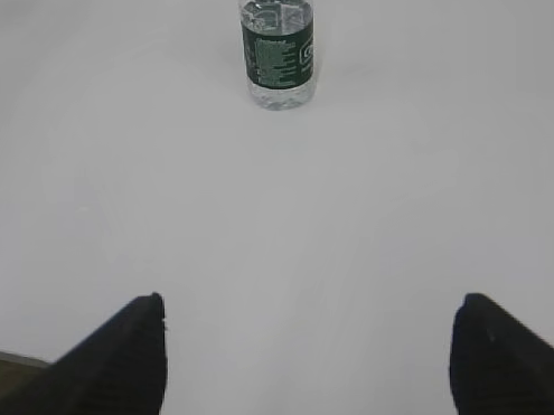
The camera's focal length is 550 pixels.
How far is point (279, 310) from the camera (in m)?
0.37
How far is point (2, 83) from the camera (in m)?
0.51
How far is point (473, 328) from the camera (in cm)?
10.4
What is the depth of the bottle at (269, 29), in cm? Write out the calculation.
Real span ~ 5.7 cm
Endpoints: (242, 31), (314, 28)
Span in the image = sqrt((314 - 242)**2 + (31 - 28)**2) = 72 px
Depth = focal length * real span / span in the image = 550 * 5.7 / 72 = 43.5 cm
